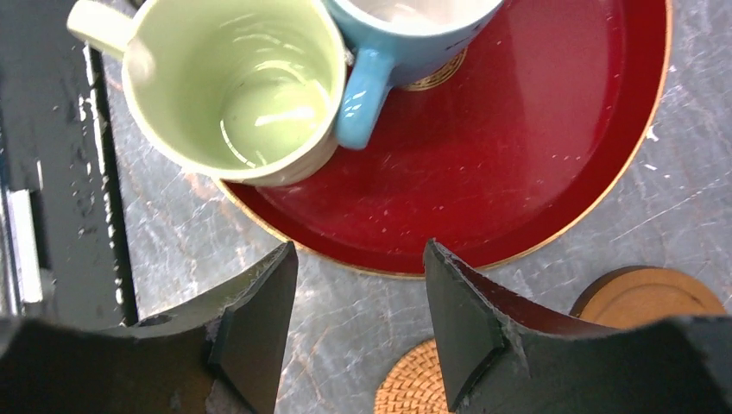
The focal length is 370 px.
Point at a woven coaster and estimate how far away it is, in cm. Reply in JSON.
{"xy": [410, 392], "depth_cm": 23.7}
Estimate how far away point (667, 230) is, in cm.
25.0
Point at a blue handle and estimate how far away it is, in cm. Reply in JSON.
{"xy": [367, 88], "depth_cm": 15.0}
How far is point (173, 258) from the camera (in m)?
0.236
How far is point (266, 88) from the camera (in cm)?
22.9
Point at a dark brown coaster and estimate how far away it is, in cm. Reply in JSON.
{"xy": [641, 293], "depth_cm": 23.9}
